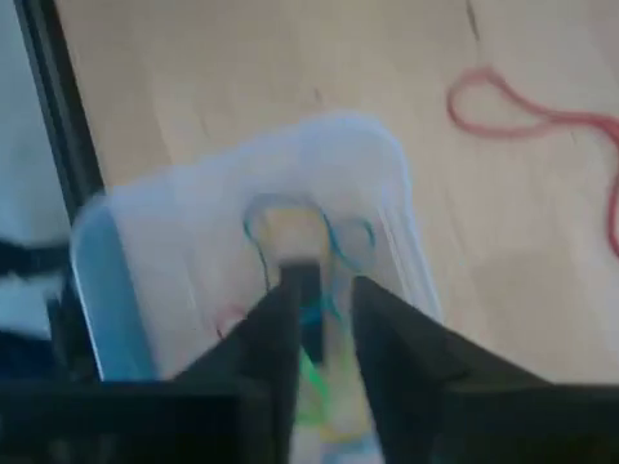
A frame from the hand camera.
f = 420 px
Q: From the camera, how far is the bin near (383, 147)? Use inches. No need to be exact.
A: Depth: 9 inches.
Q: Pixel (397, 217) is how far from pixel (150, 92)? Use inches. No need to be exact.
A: Best guess: 6 inches.
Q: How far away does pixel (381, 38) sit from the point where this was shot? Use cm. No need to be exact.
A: Roughly 23 centimetres.
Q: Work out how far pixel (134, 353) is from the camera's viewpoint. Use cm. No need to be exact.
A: I'd say 24 centimetres.
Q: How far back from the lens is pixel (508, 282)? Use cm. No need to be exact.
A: Looks like 22 centimetres.
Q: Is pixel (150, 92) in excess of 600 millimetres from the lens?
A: No
